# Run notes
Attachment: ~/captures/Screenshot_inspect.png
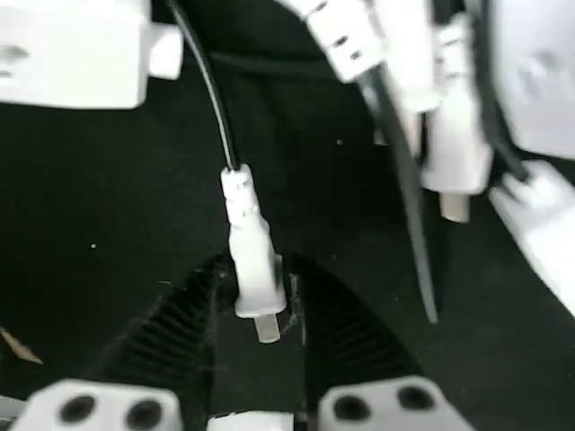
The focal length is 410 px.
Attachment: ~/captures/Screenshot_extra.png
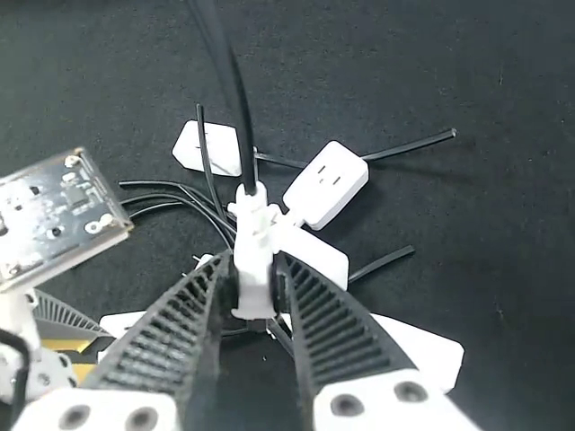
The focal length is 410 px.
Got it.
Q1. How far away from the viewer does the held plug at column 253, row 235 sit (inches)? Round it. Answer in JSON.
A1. {"answer_in": 5}

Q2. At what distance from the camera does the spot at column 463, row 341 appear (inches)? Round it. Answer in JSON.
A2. {"answer_in": 8}

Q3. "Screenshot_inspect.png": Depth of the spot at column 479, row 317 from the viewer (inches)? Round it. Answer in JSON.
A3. {"answer_in": 7}

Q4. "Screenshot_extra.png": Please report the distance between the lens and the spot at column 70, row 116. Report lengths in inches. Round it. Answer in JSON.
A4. {"answer_in": 14}

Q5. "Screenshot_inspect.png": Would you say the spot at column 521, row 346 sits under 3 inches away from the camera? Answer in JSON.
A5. {"answer": false}

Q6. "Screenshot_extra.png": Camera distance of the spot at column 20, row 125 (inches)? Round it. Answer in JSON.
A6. {"answer_in": 14}

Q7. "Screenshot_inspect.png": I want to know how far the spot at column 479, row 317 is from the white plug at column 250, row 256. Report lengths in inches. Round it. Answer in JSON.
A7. {"answer_in": 5}

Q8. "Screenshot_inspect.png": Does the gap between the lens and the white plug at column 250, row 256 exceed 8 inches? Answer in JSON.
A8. {"answer": false}

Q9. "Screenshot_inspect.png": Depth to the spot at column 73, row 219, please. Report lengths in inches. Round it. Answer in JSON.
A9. {"answer_in": 6}

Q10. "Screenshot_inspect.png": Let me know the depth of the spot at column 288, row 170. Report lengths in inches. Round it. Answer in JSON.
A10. {"answer_in": 5}

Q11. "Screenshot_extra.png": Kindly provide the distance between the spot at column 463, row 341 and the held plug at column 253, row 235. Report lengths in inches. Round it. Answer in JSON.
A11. {"answer_in": 5}

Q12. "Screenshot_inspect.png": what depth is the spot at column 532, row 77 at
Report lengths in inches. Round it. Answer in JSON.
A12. {"answer_in": 3}

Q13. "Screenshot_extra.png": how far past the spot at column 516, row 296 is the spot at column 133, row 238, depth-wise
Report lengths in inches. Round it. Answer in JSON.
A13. {"answer_in": 3}

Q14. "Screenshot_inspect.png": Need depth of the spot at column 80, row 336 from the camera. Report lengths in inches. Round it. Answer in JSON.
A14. {"answer_in": 8}

